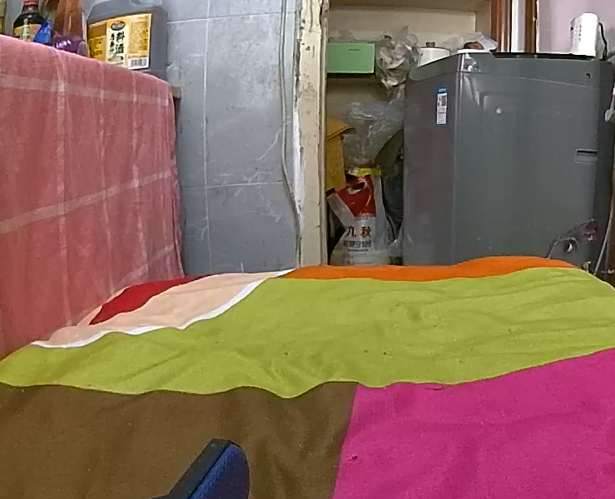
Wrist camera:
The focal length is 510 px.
From the viewpoint of this photo, the spot at <83, 43> is 63.4 centimetres away.
In the depth comparison of the spot at <300, 212> and the spot at <141, 148>, the closer one is the spot at <141, 148>.
The estimated depth of the spot at <81, 361> from the camera is 31.1 centimetres.
Seen from the camera, of the spot at <339, 89> and the spot at <506, 155> the further one is the spot at <339, 89>.
The camera is separated from the spot at <375, 188> by 186.2 centimetres.
